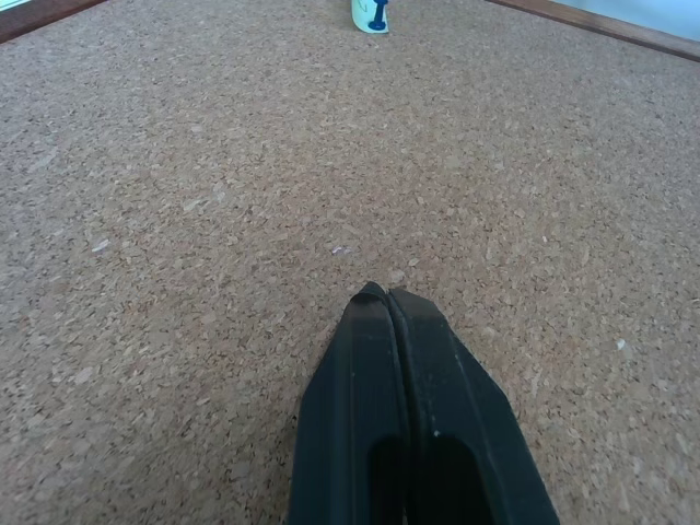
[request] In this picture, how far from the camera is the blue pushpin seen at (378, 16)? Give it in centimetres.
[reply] I'd estimate 19.4 cm.
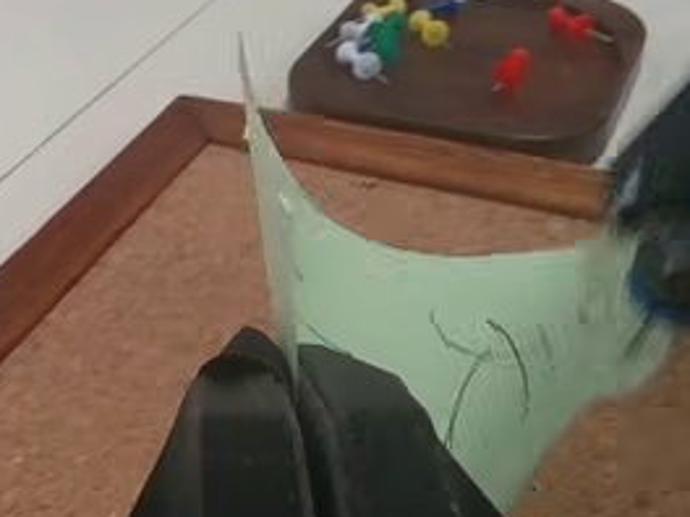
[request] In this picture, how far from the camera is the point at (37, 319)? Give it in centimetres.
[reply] I'd estimate 21.0 cm.
